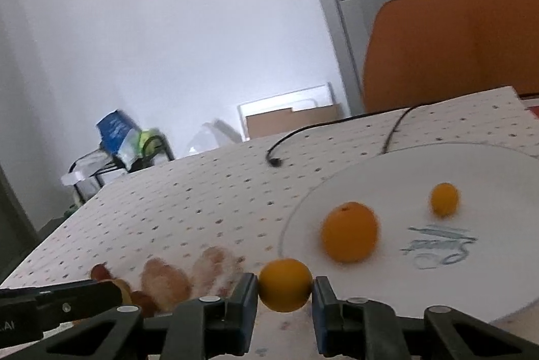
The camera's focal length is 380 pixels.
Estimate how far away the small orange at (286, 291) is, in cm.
12.9
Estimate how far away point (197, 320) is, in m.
0.084
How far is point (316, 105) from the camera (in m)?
1.679
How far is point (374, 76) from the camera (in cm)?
62.0
